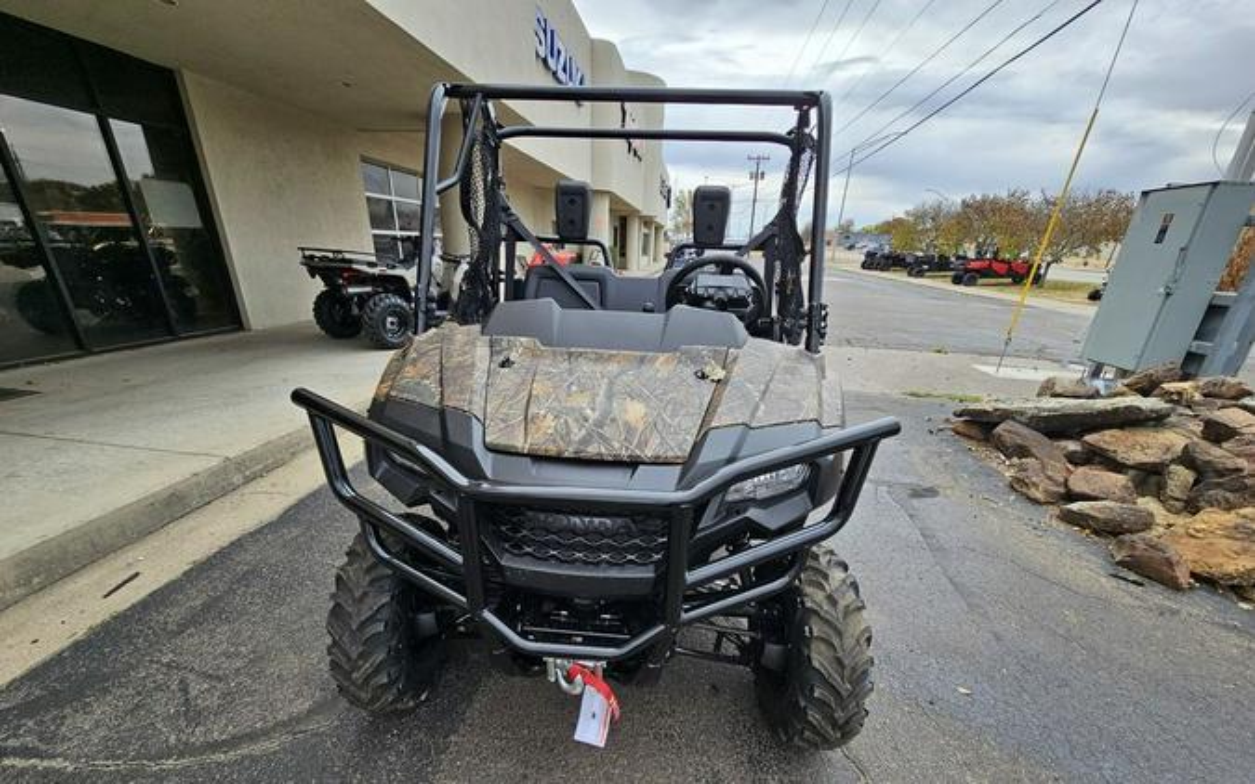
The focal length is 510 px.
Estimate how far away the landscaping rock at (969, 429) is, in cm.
459.4
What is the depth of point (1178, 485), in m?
3.300
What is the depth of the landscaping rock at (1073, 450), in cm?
386.2
